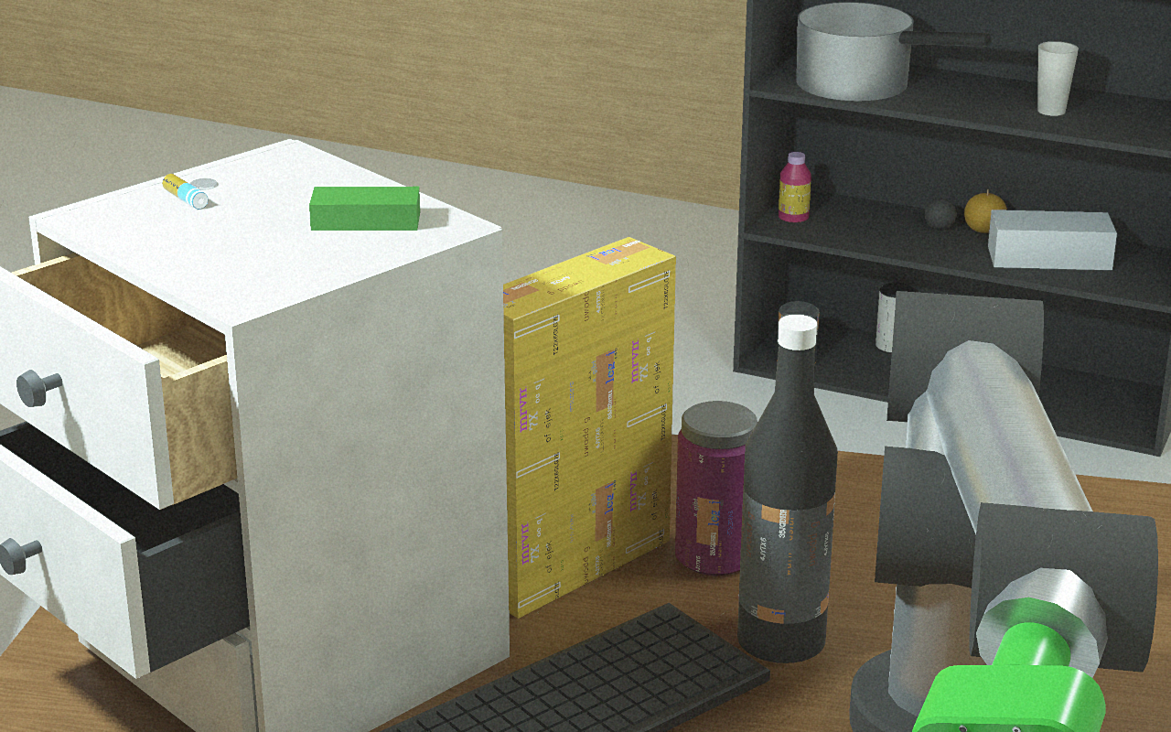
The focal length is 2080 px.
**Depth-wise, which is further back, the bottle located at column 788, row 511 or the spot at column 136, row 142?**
the spot at column 136, row 142

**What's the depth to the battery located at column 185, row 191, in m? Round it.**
1.6 meters

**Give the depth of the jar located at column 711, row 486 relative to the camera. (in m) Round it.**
1.8 meters

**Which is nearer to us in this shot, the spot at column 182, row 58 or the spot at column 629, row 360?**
the spot at column 629, row 360

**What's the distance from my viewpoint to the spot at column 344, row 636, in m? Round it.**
1.6 meters

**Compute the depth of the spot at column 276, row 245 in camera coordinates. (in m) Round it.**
1.6 meters

